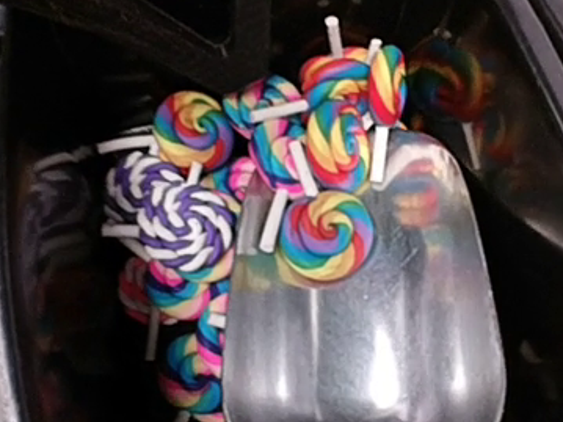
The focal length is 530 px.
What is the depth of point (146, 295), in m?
0.136
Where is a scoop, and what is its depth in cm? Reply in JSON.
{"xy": [363, 380], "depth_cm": 11.4}
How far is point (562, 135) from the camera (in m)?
0.098
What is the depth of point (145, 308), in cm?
13.6
